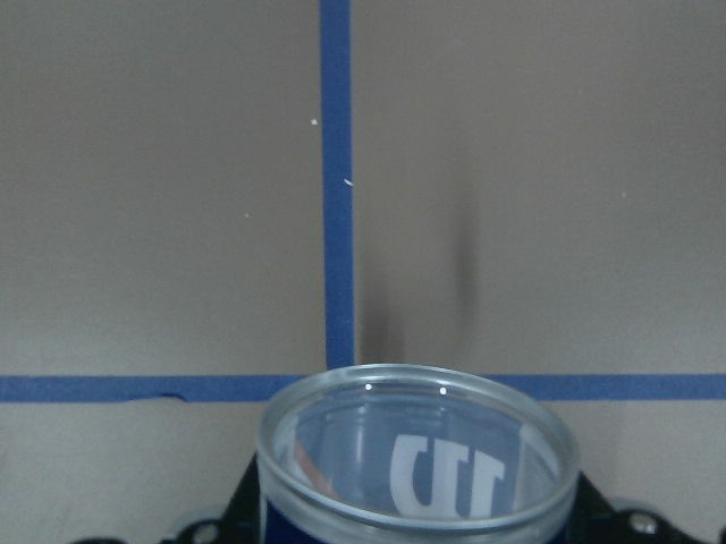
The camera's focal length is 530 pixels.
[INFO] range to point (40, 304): 18.2cm.
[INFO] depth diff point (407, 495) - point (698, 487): -4.6cm.
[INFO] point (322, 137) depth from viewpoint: 17.8cm.
